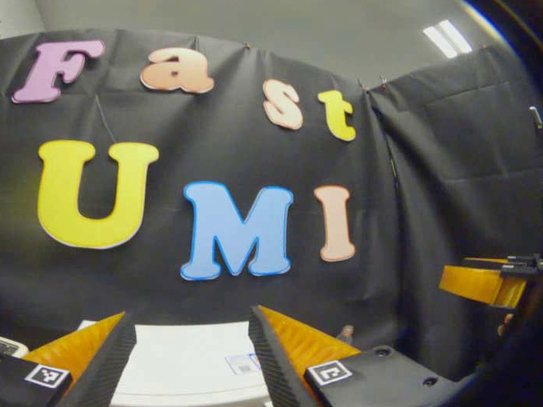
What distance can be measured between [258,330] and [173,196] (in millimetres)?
598

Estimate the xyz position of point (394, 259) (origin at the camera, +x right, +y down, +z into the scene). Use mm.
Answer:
(564, 265, 971)

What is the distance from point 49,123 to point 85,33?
496 mm

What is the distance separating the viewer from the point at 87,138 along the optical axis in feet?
1.72

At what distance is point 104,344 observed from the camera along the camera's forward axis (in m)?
0.08

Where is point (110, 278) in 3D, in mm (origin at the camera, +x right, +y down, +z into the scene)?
(-395, 228, 506)

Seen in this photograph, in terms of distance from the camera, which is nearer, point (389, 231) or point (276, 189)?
point (276, 189)

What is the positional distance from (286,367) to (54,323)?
688mm

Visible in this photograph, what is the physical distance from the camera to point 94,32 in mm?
545

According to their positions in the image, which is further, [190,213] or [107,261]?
[190,213]

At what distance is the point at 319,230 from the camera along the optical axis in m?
0.89

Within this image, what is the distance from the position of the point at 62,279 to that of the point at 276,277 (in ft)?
2.08

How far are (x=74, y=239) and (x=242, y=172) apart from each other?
1.751 ft

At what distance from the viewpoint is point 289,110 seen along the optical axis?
2.928 feet

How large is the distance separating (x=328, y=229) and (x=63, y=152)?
0.91 m

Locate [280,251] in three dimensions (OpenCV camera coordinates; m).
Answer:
(0.036, 0.173, 0.796)

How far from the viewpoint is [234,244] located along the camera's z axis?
71.9 centimetres

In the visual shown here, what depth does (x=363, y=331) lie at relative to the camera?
33.15 inches

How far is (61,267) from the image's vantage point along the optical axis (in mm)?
432

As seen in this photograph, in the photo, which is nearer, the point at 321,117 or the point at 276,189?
the point at 276,189

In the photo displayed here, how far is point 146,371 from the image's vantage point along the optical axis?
26.9cm
